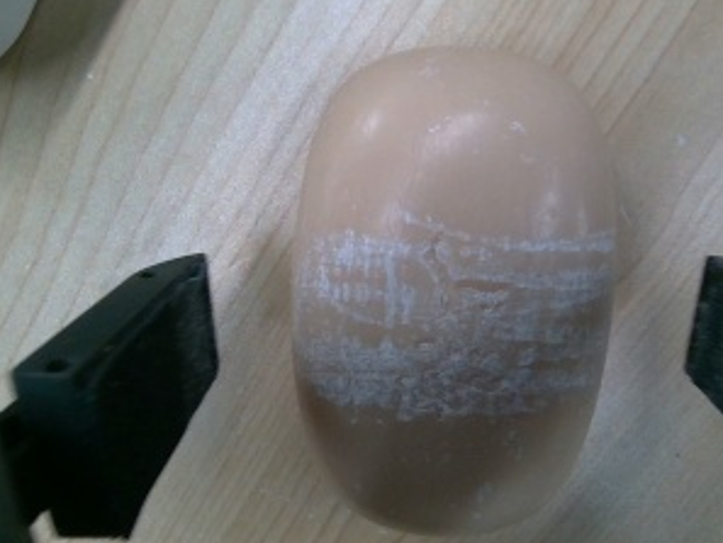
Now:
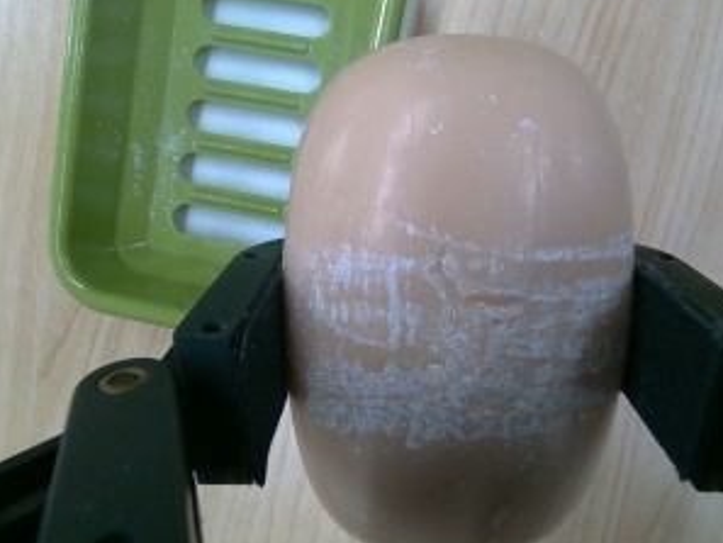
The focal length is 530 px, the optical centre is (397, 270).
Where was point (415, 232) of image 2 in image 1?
moved
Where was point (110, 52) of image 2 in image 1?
out of view
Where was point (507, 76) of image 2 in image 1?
moved
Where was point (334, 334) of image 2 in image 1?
moved
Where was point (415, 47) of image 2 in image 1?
moved
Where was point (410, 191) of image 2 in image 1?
moved
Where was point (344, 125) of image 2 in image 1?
moved
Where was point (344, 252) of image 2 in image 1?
moved
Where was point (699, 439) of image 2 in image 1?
on the gripper
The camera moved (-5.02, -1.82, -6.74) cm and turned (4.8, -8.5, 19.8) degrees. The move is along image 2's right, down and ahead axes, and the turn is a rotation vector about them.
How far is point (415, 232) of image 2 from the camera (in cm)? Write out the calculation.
Same point in image 1: it moved, so can't triangulate
Depth: about 6.5 cm
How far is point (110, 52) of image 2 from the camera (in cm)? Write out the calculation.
Same point in image 1: out of view, so can't triangulate
Depth: about 15.4 cm
